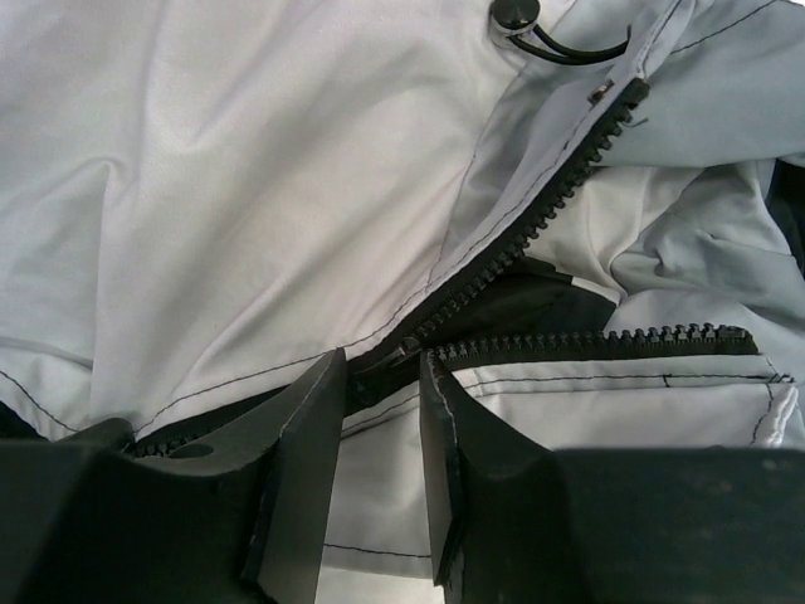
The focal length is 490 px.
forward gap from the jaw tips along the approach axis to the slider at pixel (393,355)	0.5 centimeters
